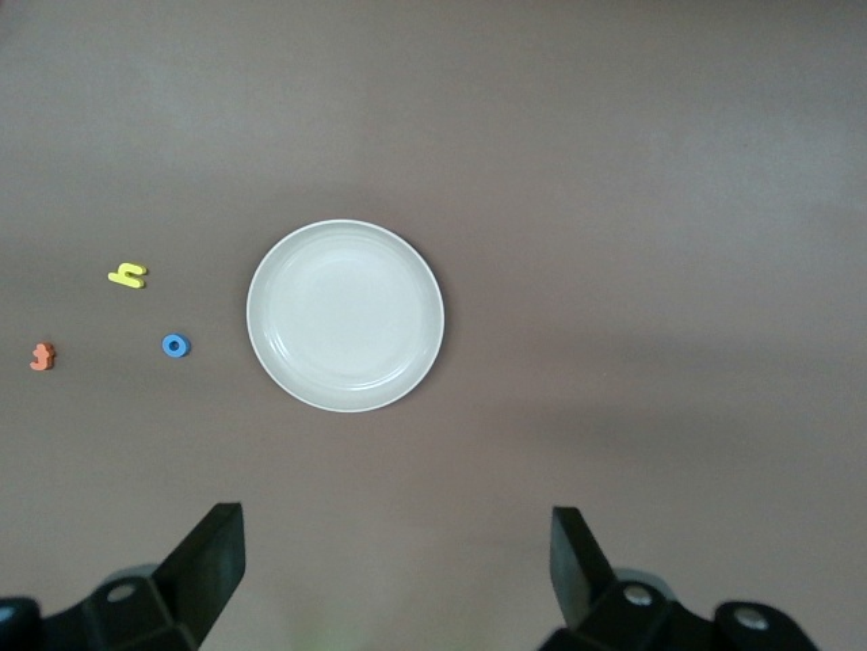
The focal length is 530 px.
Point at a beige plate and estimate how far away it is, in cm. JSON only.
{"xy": [346, 316], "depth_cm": 55.1}
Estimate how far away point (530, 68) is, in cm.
50.0
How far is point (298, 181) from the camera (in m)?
0.525
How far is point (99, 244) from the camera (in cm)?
54.0
